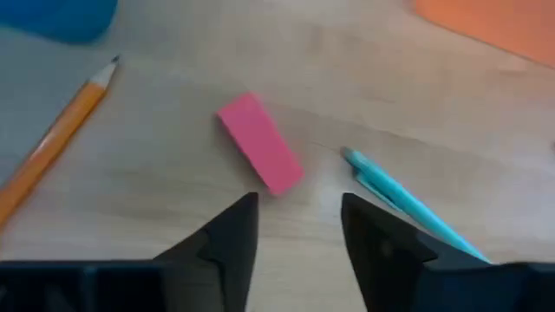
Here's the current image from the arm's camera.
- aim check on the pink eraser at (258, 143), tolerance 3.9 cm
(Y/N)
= Y
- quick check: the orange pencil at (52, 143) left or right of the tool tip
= left
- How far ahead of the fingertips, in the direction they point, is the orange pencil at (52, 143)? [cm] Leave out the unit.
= 0.9
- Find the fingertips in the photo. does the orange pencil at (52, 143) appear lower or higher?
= higher
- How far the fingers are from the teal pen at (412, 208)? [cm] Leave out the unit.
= 8.7
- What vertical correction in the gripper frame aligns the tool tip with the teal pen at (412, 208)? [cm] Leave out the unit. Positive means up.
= -2.8
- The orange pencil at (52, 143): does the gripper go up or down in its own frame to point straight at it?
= up
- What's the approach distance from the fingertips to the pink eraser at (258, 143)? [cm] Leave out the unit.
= 3.2
